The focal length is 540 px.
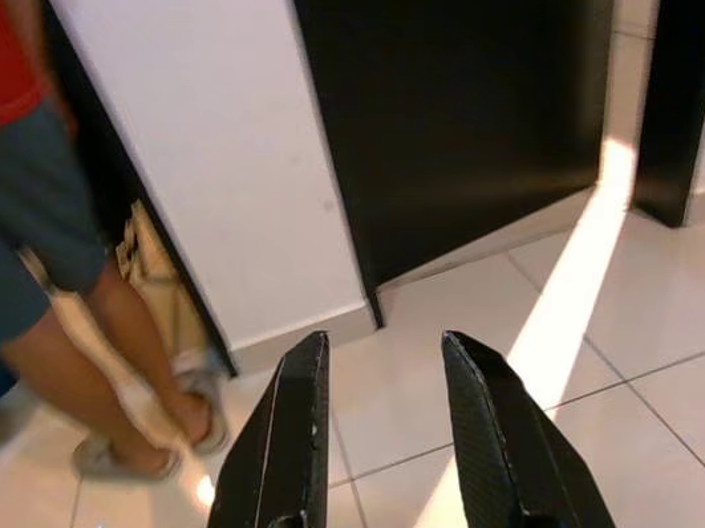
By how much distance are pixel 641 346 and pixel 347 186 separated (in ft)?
2.183

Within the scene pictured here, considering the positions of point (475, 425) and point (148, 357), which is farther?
point (148, 357)

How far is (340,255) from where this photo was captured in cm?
113.2

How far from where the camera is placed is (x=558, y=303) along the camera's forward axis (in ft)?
4.025

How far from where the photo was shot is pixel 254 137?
0.939 meters

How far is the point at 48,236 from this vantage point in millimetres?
806

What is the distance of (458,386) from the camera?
9.4 cm

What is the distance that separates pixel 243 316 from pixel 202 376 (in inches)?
7.66

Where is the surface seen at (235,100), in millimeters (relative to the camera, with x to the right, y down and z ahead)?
(-195, -272, 897)

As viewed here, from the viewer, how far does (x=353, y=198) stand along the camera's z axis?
1.059m

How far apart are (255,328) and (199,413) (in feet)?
0.695

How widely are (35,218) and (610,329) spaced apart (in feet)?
3.548

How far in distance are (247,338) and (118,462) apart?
1.168 ft

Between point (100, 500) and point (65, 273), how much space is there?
496mm

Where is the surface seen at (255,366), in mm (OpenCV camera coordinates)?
(-225, 237, 1237)

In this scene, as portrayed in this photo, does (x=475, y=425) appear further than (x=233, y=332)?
No

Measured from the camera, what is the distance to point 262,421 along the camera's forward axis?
79 mm

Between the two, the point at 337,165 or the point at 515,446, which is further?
the point at 337,165

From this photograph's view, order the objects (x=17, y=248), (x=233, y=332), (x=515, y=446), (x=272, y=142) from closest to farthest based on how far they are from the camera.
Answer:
(x=515, y=446)
(x=17, y=248)
(x=272, y=142)
(x=233, y=332)

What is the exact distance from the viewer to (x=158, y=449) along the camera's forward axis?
107.2 cm

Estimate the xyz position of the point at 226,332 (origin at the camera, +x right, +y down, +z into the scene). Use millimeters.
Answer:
(-276, 149, 1169)

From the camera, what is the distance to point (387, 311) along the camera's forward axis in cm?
132.1

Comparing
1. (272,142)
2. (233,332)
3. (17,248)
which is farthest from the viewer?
(233,332)
